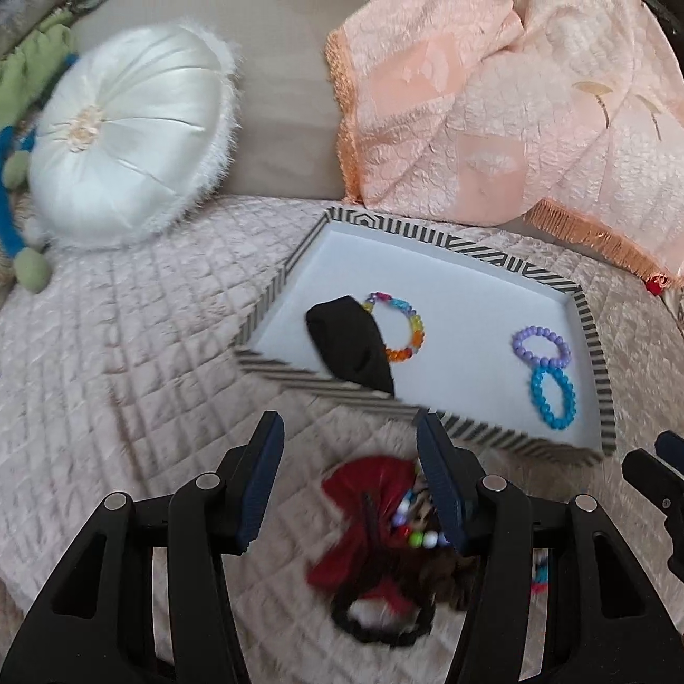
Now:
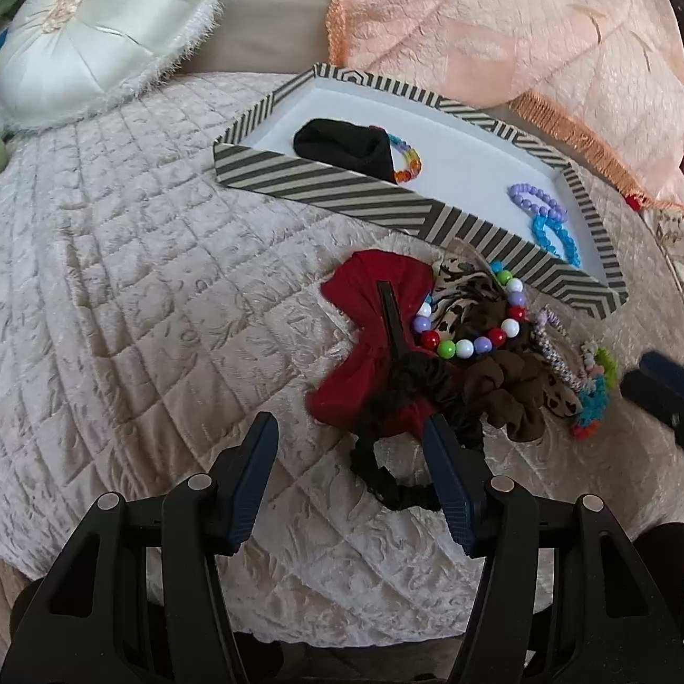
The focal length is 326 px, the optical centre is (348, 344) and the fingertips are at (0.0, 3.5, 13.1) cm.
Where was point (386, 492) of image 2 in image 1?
[358, 634]
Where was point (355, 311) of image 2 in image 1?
[348, 505]
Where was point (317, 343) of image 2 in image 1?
[316, 531]
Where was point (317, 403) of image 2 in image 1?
[313, 574]
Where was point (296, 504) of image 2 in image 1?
[296, 635]
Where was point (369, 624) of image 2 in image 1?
out of view
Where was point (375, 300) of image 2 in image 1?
[359, 505]
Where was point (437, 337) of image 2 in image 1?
[409, 530]
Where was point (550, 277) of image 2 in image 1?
[534, 449]
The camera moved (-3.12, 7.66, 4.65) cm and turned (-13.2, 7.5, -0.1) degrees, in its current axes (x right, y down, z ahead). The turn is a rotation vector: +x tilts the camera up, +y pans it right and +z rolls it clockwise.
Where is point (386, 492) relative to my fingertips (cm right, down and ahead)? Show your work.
In image 1: (358, 634)
Lens distortion: large, but it has little effect on this depth
Without the rotation = (358, 634) rotated by (13.2, -7.5, 0.1) degrees = (316, 522)
Shift in x = 316 - 386 = -70 px
Pixels from centre = 316 - 348 = -32 px
Depth = (focal length · move right - pixels from centre · move ahead) / shift = (326 · (-3.12) - (-32) · 4.65) / (-70) = (-1017.12 - (-148.8)) / (-70) = -868.32 / (-70) = 12.4 cm
Right of the camera ≈ 1.6 cm
Down from the camera ≈ 6.1 cm
Offset = (right, down, depth) - fingertips = (1.6, 6.1, 12.4) - (0.0, 3.5, 13.1) = (1.6, 2.6, -0.7) cm
Would the fingertips close on that exact spot? no
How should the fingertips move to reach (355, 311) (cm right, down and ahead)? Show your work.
In image 1: (348, 505)
Lens distortion: too large to triangulate
Estimated depth ≈ 16.3 cm
Right of the camera = (x - centre x) · depth / focal length = (355 - 348) · 16.3 / 326 = 0.4 cm
Down from the camera = (y - centre y) · depth / focal length = (311 - 344) · 16.3 / 326 = -1.6 cm
Offset = (right, down, depth) - fingertips = (0.4, -1.6, 16.3) - (0.0, 3.5, 13.1) = (0.4, -5.1, 3.2) cm
Would the fingertips close on that exact spot? no
